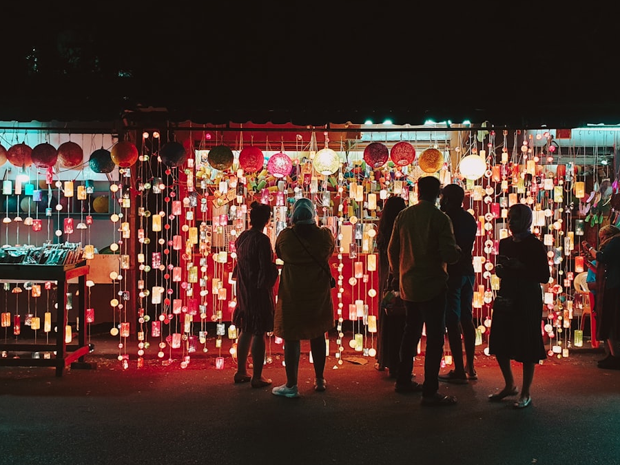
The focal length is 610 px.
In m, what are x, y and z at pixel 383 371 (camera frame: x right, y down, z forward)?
(0.73, 1.38, 6.08)

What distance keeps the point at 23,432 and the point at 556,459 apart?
365cm

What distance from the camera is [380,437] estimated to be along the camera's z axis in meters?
4.28

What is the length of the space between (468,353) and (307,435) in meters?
2.11

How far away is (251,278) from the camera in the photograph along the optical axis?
5.49 metres

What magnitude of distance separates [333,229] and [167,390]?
9.58 ft

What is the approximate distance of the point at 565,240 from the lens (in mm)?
6673

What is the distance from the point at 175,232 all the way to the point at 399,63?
13.7 feet

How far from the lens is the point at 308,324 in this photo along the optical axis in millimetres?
5192

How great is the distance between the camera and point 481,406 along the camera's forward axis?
4.94 m

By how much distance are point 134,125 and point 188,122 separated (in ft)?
5.54

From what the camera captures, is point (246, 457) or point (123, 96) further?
point (123, 96)

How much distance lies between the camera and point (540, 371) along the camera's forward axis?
606 cm

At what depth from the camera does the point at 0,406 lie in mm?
5010

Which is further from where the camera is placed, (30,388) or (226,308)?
(226,308)

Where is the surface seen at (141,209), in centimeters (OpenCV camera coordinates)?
(-184, -25, 673)

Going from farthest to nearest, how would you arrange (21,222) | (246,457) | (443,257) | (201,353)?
(21,222) > (201,353) > (443,257) > (246,457)

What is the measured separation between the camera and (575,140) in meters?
8.19

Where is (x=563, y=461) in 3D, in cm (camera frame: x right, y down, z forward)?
(160, 145, 385)

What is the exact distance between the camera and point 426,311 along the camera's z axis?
4.92 meters

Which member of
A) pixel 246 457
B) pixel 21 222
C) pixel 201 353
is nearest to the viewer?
pixel 246 457

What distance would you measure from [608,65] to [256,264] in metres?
3.60

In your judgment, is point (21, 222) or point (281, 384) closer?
point (281, 384)
